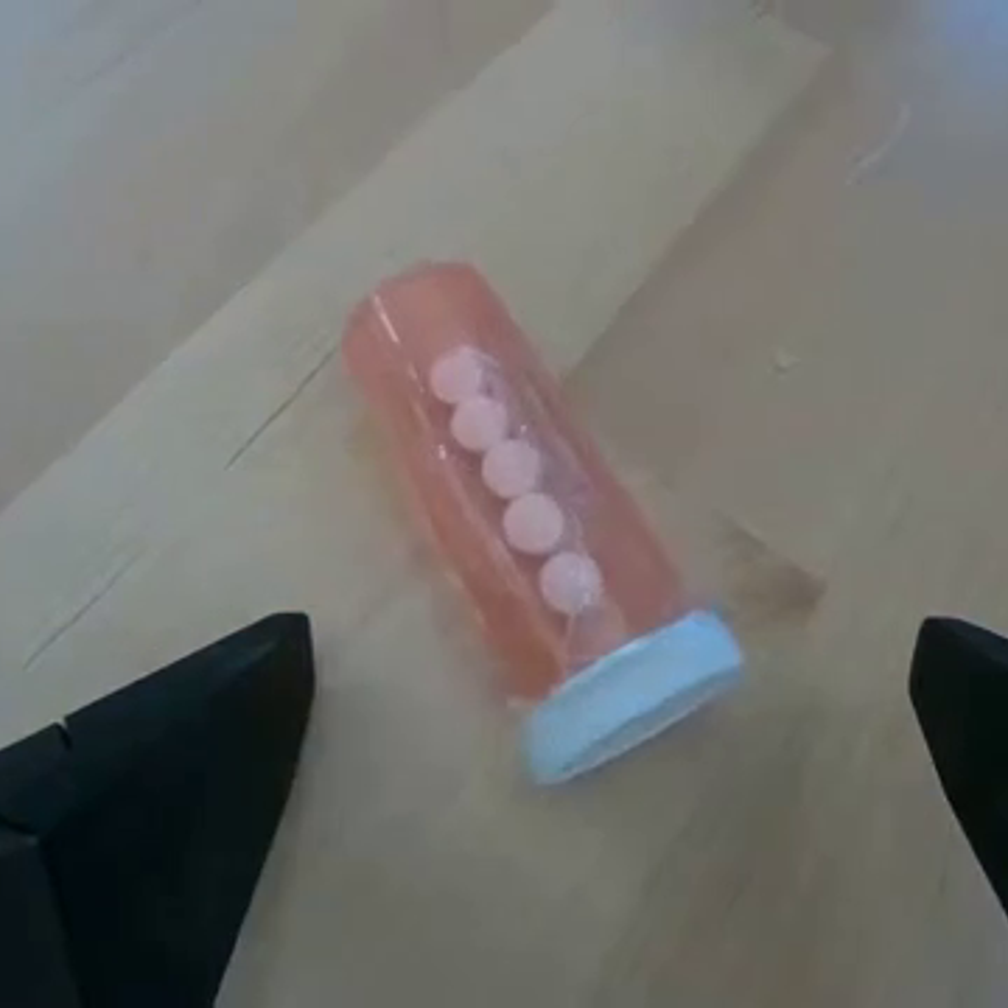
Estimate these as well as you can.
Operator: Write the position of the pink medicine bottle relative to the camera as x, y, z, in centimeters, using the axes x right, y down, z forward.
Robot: (-0.1, 0.4, 11.8)
